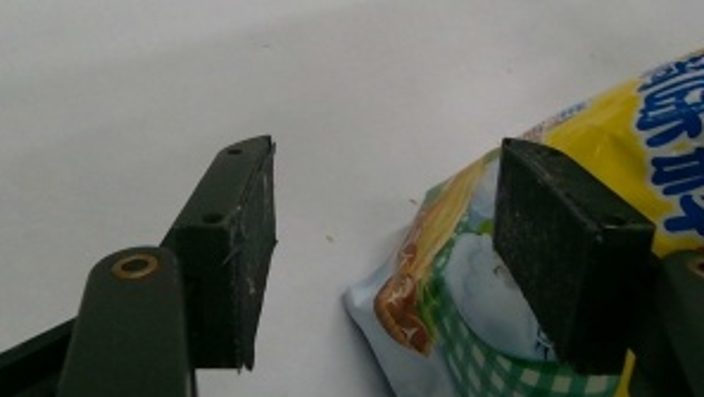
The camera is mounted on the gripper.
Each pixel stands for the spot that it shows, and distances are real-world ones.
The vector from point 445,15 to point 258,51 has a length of 0.131 meters.
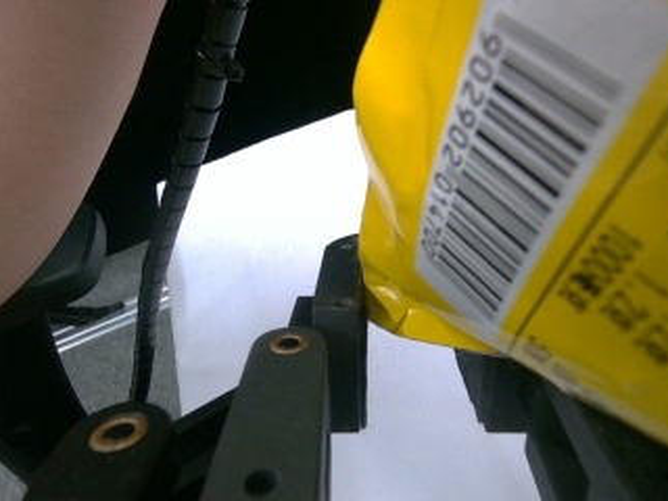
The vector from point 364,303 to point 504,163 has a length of 0.044 meters.
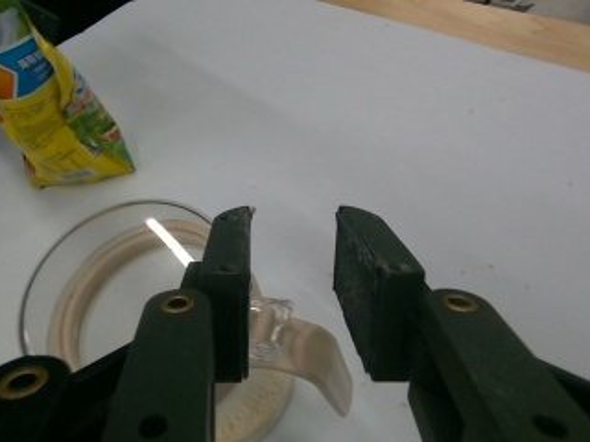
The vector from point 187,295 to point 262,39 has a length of 0.398 meters.
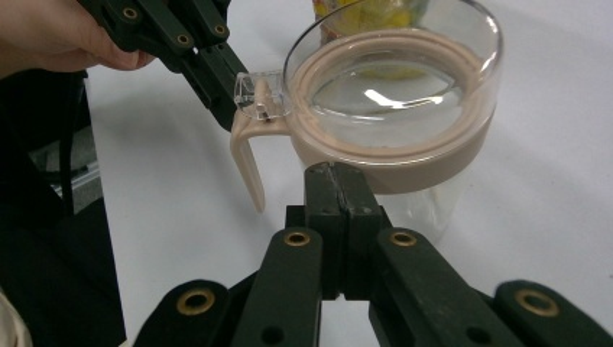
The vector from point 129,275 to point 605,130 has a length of 0.314 meters.
